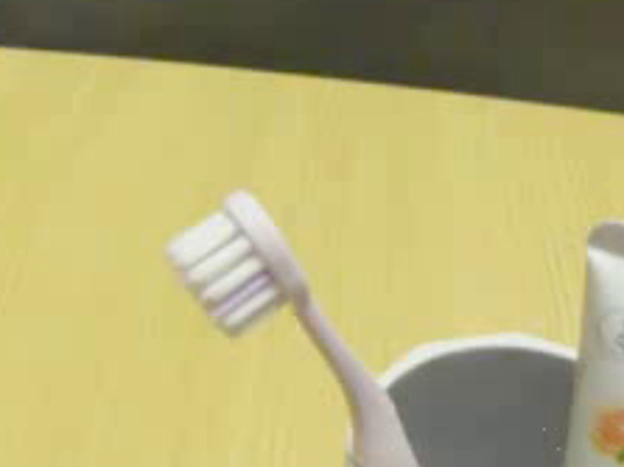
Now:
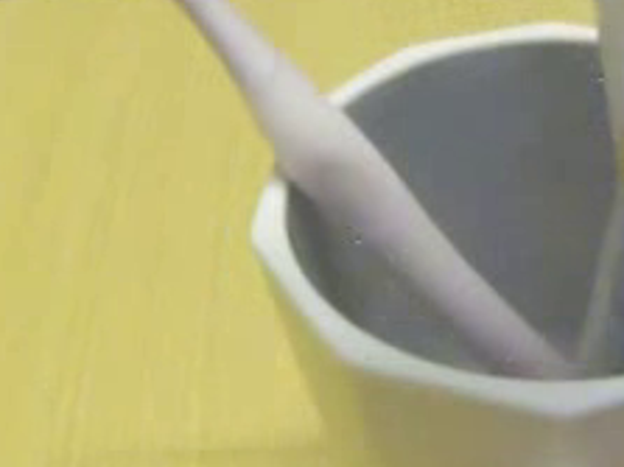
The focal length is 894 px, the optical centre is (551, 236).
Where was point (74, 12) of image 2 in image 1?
[246, 96]
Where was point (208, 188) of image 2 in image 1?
[372, 294]
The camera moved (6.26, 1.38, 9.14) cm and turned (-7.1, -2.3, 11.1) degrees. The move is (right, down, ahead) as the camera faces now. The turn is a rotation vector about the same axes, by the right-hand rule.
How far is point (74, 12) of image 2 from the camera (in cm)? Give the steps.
Match in image 1: (246, 96)
Lens distortion: too large to triangulate
Depth ≈ 42.3 cm
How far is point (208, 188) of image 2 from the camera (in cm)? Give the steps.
Match in image 1: (372, 294)
Lens distortion: too large to triangulate
Depth ≈ 30.9 cm
